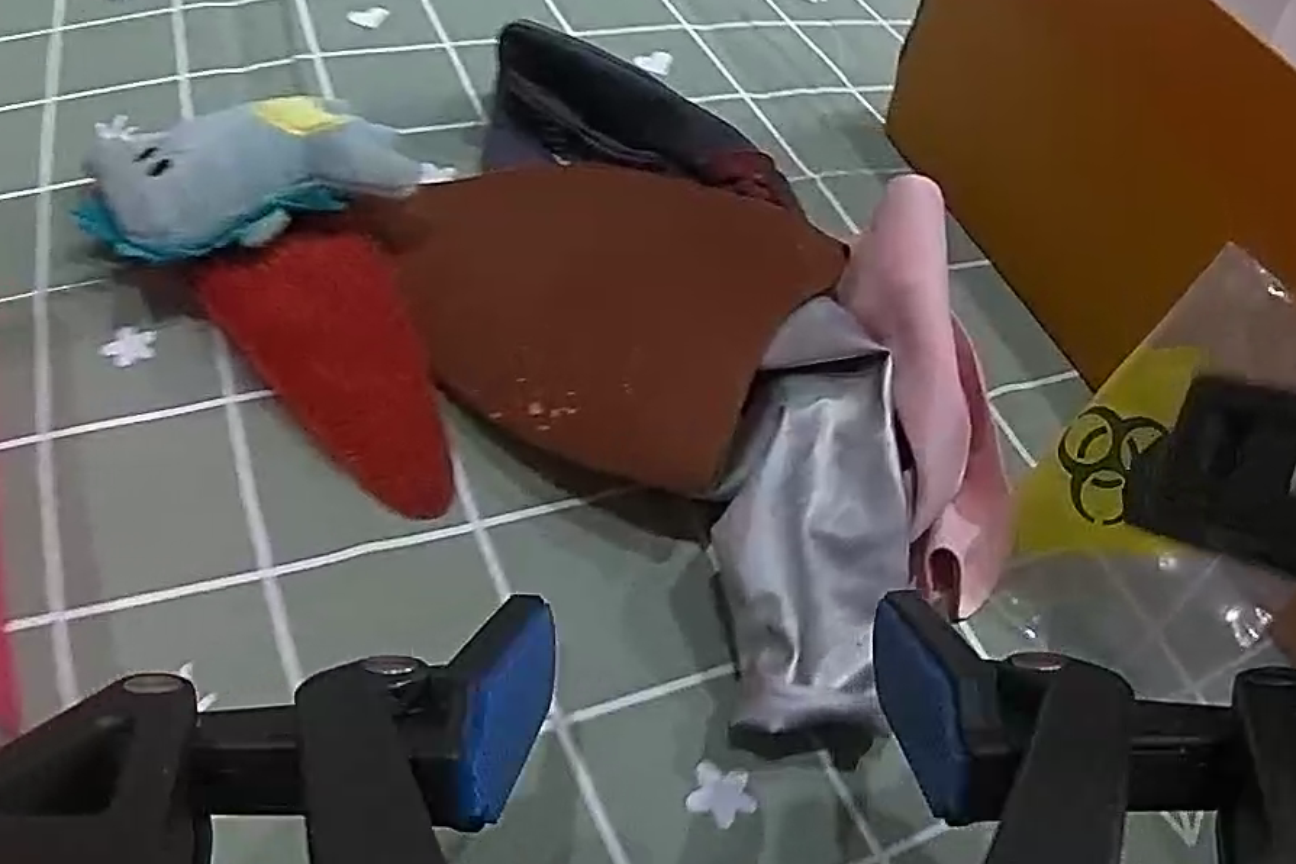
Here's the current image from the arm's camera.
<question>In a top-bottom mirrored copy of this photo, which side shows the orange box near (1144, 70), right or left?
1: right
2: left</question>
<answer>1</answer>
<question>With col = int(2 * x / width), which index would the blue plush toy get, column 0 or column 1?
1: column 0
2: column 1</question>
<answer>1</answer>
